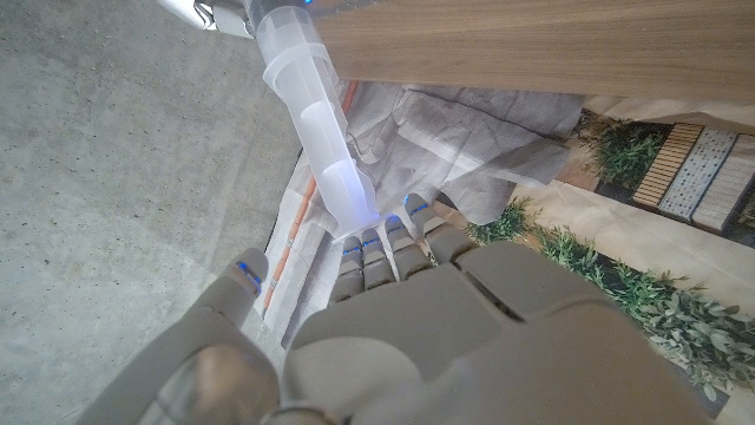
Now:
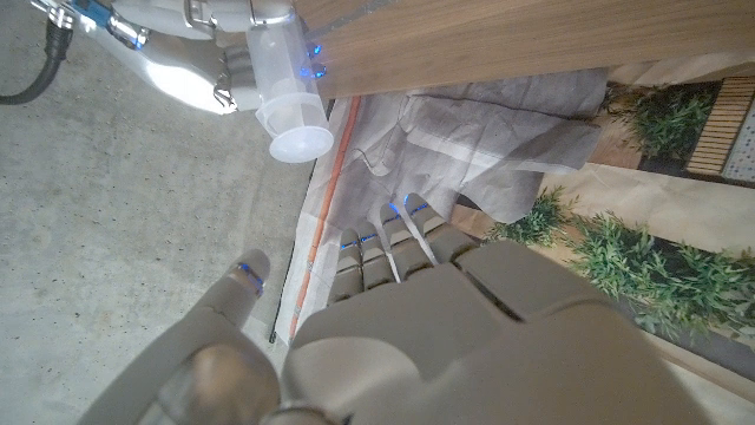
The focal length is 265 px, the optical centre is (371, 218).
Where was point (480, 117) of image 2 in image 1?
[468, 122]
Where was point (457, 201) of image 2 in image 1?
[437, 198]
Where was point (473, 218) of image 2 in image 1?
[449, 216]
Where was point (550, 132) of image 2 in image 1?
[527, 147]
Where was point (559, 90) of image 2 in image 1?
[541, 109]
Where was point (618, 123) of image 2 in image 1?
[585, 148]
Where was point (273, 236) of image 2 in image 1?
[256, 208]
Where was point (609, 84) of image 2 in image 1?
[583, 111]
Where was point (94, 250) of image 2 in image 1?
[69, 199]
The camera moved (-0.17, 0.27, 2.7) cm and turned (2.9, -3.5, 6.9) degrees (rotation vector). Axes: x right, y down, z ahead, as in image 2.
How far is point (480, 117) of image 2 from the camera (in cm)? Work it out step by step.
Same point in image 1: (468, 122)
Lens distortion: small, but non-square pixels can throw off triangulation
Estimated depth: about 55.3 cm
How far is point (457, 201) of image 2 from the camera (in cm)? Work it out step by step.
Same point in image 1: (437, 198)
Lens distortion: small
With the camera's turn undone = (437, 198) rotated by (-2.9, 3.5, -6.9) degrees = (452, 202)
Shift in x = 452 - 457 = -5 px, too small to triangulate
Estimated depth: about 58.3 cm
